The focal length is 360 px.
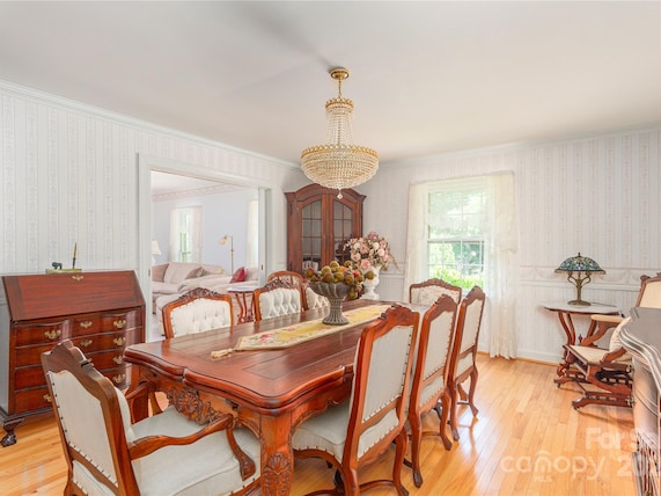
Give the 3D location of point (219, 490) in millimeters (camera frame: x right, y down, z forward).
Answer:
(-399, 873, 1295)

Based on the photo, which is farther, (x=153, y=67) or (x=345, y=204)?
(x=345, y=204)

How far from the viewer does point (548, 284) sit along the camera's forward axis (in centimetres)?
399

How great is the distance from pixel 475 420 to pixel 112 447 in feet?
7.99

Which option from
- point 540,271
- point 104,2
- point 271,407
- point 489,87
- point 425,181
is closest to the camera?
point 271,407

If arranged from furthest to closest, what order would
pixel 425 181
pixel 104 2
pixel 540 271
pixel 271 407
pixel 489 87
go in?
pixel 425 181, pixel 540 271, pixel 489 87, pixel 104 2, pixel 271 407

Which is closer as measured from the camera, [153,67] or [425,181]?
[153,67]

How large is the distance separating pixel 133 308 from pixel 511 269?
12.9 feet

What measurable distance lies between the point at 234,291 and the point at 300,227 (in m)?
1.39

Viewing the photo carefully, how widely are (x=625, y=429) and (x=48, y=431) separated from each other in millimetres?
4058

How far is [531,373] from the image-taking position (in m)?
3.65

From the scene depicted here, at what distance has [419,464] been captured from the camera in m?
2.00

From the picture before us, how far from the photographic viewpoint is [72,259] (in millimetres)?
2988

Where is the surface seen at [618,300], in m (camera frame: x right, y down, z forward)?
(2.95, 0.54, 3.63)

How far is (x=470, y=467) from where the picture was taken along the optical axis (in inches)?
81.4

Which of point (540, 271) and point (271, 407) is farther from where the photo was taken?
point (540, 271)

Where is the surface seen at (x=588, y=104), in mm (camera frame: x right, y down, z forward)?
(2158, -1195, 2966)

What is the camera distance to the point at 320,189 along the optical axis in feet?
16.1

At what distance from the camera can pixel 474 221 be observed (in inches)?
176

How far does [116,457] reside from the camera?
3.41ft

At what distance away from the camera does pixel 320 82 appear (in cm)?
258

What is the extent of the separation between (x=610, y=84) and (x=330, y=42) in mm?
2111

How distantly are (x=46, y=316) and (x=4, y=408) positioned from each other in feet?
2.12
